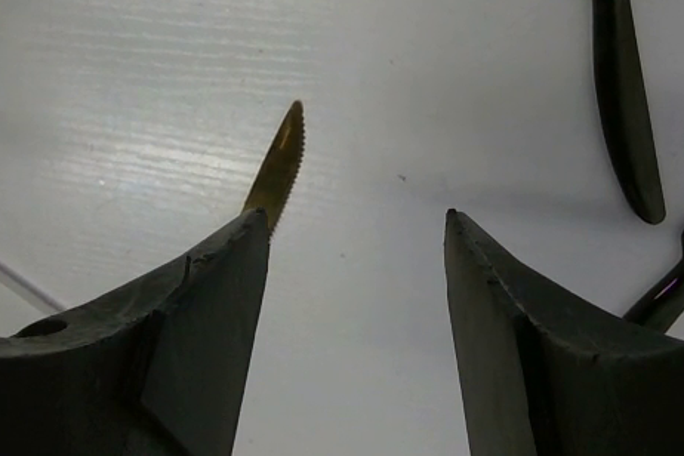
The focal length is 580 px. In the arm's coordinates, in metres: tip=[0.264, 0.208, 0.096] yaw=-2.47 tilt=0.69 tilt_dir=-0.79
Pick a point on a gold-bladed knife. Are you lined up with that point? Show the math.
Gold-bladed knife: at (277, 157)
Spot straight below the gripper: (383, 159)
Offset right in the picture ≈ -0.043 m
Offset up in the picture ≈ 0.000 m
Picture right, in the arm's axes = (cos(yaw), sin(yaw)) = (cos(-2.47), sin(-2.47)) = (-0.783, -0.622)
Picture up, in the arm's axes = (-sin(yaw), cos(yaw)) = (0.622, -0.783)
Move = offset right × picture right + offset up × picture up = -0.043 × (-0.783, -0.622) + 0.000 × (0.622, -0.783) = (0.034, 0.027) m
New position = tip + move = (0.264, 0.208) + (0.034, 0.027) = (0.298, 0.235) m
Distance to move = √(0.034² + 0.027²) = 0.043 m
Lined up (within 0.02 m)? 0.043 ≥ 0.02, so no
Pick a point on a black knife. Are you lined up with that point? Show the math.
Black knife: at (610, 24)
Spot straight below the gripper: (383, 159)
Offset right in the picture ≈ 0.084 m
Offset up in the picture ≈ 0.053 m
Picture right, in the arm's axes = (cos(yaw), sin(yaw)) = (cos(-2.47), sin(-2.47)) = (-0.783, -0.622)
Picture up, in the arm's axes = (-sin(yaw), cos(yaw)) = (0.622, -0.783)
Move = offset right × picture right + offset up × picture up = 0.084 × (-0.783, -0.622) + 0.053 × (0.622, -0.783) = (-0.033, -0.094) m
New position = tip + move = (0.264, 0.208) + (-0.033, -0.094) = (0.231, 0.114) m
Distance to move = √((-0.033)² + (-0.094)²) = 0.100 m
Lined up (within 0.02 m)? 0.100 ≥ 0.02, so no
